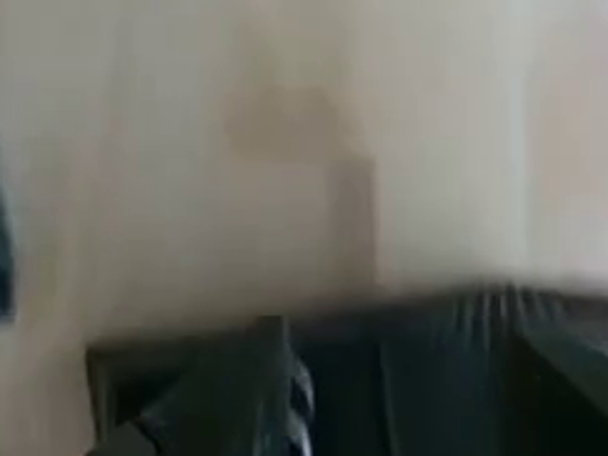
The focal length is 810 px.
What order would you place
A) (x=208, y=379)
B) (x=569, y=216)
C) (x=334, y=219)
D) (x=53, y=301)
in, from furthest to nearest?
1. (x=569, y=216)
2. (x=334, y=219)
3. (x=53, y=301)
4. (x=208, y=379)

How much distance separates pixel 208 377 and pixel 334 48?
126mm

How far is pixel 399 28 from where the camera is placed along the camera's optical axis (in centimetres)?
20.1

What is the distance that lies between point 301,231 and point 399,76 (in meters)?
0.046

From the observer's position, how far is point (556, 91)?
0.713 ft

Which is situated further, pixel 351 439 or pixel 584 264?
pixel 584 264

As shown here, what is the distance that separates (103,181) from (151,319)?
0.031m

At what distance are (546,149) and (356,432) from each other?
0.090 m

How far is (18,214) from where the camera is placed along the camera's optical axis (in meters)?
0.170

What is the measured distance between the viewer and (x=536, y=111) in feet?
0.705

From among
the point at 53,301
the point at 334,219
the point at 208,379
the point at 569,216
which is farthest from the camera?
the point at 569,216

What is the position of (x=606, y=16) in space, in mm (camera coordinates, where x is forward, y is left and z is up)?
(224, -85, 59)

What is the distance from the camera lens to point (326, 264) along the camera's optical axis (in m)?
0.194

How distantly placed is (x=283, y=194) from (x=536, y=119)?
0.074 meters

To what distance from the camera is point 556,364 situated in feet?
0.292

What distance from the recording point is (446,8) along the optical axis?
0.206m

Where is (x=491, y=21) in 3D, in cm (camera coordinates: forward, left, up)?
(21.1, -4.9, 5.4)

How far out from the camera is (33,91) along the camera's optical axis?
17.2 cm

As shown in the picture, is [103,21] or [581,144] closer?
[103,21]

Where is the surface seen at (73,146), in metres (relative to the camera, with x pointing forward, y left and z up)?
(0.174, 0.048, 0.017)

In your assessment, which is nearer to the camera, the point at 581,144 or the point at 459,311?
the point at 459,311

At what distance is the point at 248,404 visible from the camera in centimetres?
7.9

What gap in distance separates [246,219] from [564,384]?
11.1cm
